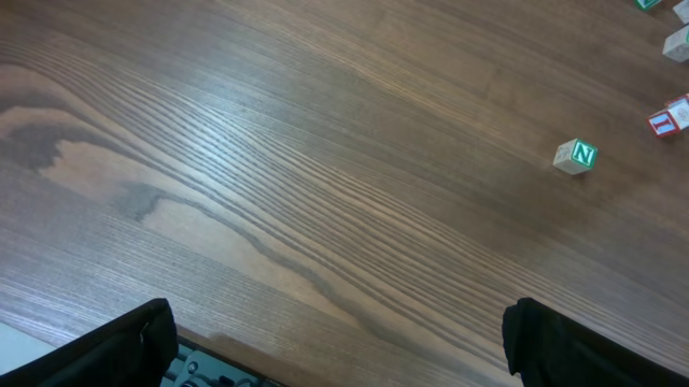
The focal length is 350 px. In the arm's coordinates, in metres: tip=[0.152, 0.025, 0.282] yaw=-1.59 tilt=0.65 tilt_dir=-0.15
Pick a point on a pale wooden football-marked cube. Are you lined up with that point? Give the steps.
Pale wooden football-marked cube: pixel (575, 156)
Where the gripper would land if it went straight down: (318, 273)
Gap right in the picture ≈ 0.298 m
Gap up in the picture ≈ 0.137 m
Picture right, in the arm's axes = (cos(yaw), sin(yaw)) = (cos(-1.59), sin(-1.59)) = (-0.019, -1.000)
Picture up, in the arm's axes = (-sin(yaw), cos(yaw)) = (1.000, -0.019)
Move = gap right × picture right + gap up × picture up = 0.298 × (-0.019, -1.000) + 0.137 × (1.000, -0.019) = (0.131, -0.301) m
New position = tip + move = (0.152, 0.025) + (0.131, -0.301) = (0.283, -0.276) m
Distance to move = √(0.131² + (-0.301)²) = 0.328 m
Lined up (within 0.02 m)? 0.328 ≥ 0.02, so no
